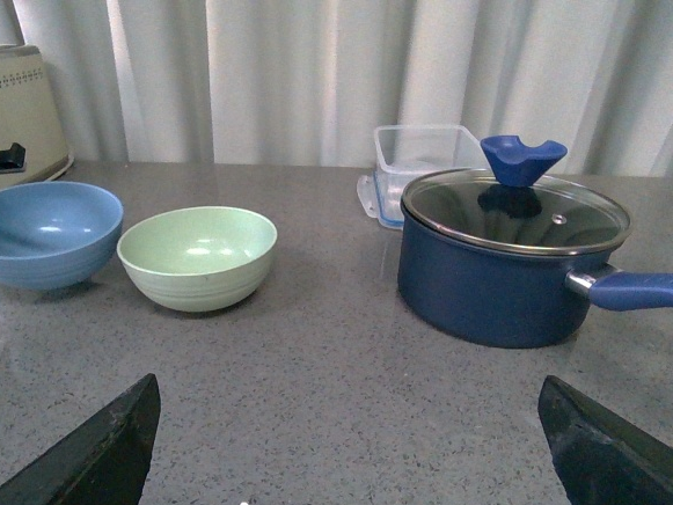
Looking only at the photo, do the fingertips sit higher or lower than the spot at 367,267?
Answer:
lower
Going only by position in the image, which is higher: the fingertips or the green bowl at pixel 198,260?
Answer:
the green bowl at pixel 198,260
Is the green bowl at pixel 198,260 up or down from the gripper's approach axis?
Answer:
down
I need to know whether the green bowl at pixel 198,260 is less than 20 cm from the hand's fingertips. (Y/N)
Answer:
N
